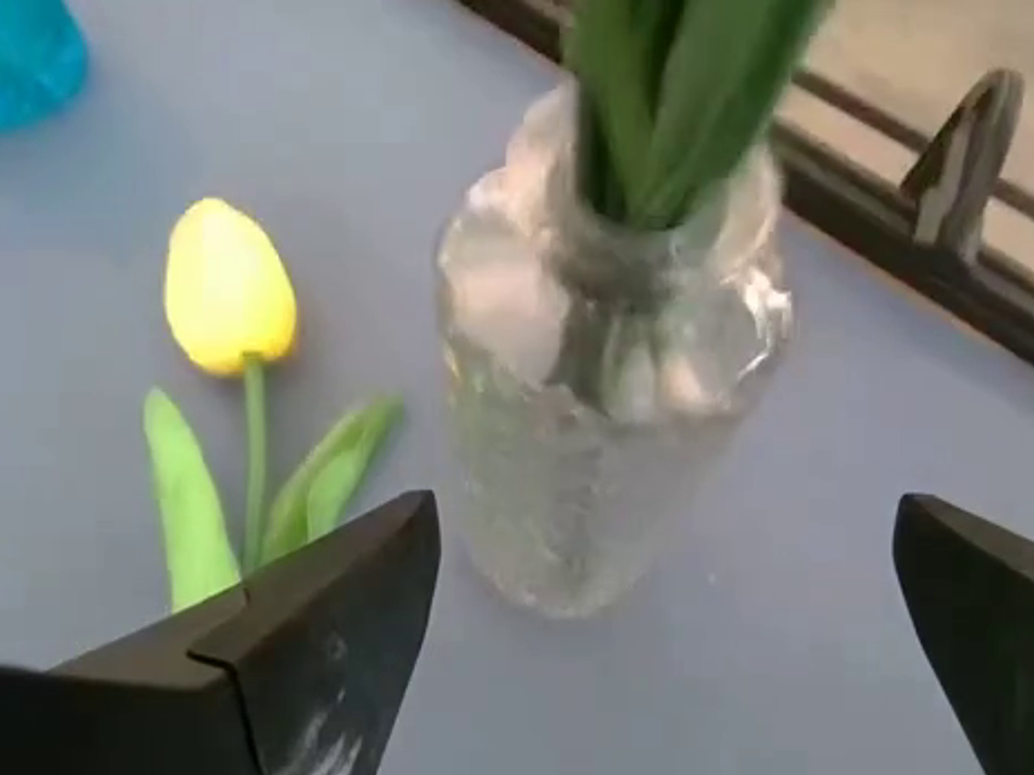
Input: How much distance lies between the green stem @ [255, 413] and the yellow tulip @ [230, 303], point to point (cm)? Number only.
Output: 3.3
Input: Teleop here, how wide is the yellow tulip @ [230, 303] so I can set the jaws (cm)? Number only.
Output: 3.5
Input: Looking at this photo, what's the depth of the yellow tulip @ [230, 303] (cm)? Number only.
Output: 20.5
